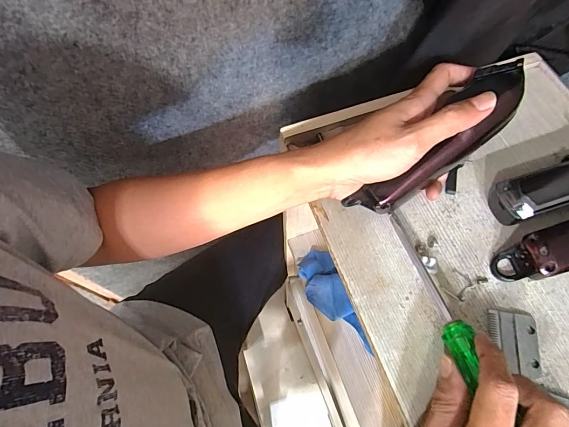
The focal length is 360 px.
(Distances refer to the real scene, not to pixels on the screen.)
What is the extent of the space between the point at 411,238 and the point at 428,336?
0.082m

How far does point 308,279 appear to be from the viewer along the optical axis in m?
0.573

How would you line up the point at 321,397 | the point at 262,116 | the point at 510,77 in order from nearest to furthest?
1. the point at 510,77
2. the point at 262,116
3. the point at 321,397

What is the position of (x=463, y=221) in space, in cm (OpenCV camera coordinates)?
(16.2, 0.7, 32.6)

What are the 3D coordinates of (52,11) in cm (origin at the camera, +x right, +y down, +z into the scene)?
(-19.1, -16.6, 29.8)

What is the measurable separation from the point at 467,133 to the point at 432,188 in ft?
0.171

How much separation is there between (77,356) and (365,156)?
262 mm

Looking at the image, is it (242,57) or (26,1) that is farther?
(242,57)

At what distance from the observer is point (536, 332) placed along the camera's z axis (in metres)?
0.281

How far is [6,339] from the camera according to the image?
8.53 inches

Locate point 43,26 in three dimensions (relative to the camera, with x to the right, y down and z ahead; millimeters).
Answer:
(-204, -158, 305)

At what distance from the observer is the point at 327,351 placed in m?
0.787

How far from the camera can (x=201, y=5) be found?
1.116ft

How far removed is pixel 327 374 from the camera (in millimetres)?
776

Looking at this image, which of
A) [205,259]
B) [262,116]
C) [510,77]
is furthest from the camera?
[205,259]

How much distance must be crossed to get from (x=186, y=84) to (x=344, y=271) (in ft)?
0.910

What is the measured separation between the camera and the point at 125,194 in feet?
1.188

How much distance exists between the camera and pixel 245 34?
0.382 m

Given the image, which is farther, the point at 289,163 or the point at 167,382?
the point at 167,382

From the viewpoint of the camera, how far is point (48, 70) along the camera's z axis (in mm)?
339

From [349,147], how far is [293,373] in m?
0.977

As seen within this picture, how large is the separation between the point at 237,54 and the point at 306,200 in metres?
0.197

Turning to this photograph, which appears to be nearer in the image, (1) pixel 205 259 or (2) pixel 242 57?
(2) pixel 242 57
